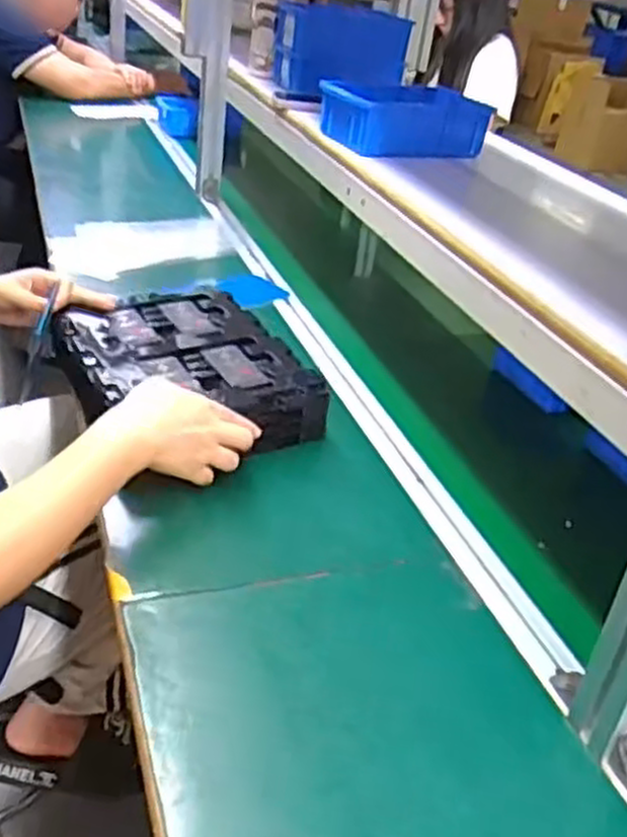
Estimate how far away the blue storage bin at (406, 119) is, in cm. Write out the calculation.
Opposite edges: (320, 116), (490, 127)
Real size ≈ 22.1 cm
Size in the image = √((490 - 320)² + (127 - 116)²) = 170 px
Focal length ≈ 810 px
Distance = focal length × real size / size in the image = 810 × 22.1 / 170 = 105.3 cm
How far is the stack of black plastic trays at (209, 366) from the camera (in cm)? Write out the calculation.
Opposite edges: (51, 339), (329, 390)
Real size ≈ 31.5 cm
Size in the image = √((329 - 51)² + (390 - 339)²) = 283 px
Distance = focal length × real size / size in the image = 810 × 31.5 / 283 = 90.2 cm
